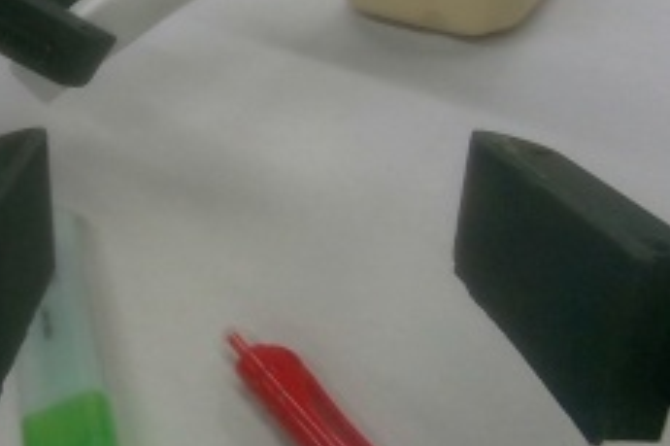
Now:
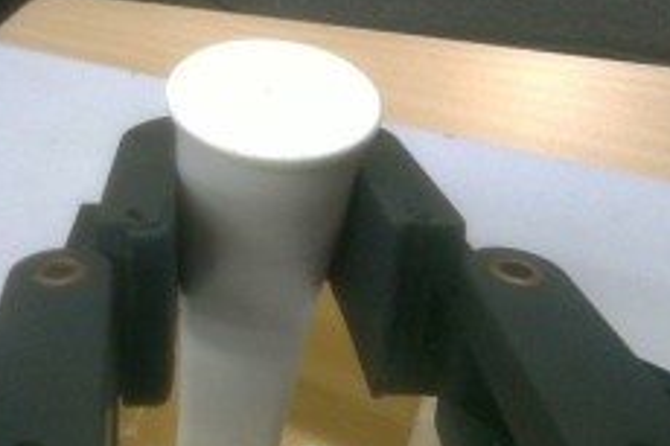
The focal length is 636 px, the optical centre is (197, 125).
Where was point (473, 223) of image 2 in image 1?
out of view
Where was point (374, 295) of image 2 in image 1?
on the gripper
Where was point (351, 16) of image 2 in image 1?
out of view
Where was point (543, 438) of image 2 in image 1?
on the gripper
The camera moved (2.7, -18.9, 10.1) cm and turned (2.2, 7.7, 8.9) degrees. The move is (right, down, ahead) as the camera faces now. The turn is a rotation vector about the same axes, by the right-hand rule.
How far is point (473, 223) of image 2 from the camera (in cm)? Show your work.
Same point in image 1: out of view, so can't triangulate
Estimated depth ≈ 26.9 cm
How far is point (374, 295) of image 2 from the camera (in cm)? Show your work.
Same point in image 1: it moves with the camera, so can't triangulate
Estimated depth ≈ 7.8 cm
